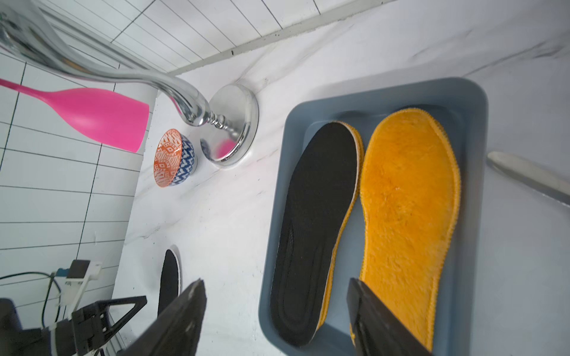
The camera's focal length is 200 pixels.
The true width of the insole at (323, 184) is 2.8 inches.
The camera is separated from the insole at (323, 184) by 9.1 inches.
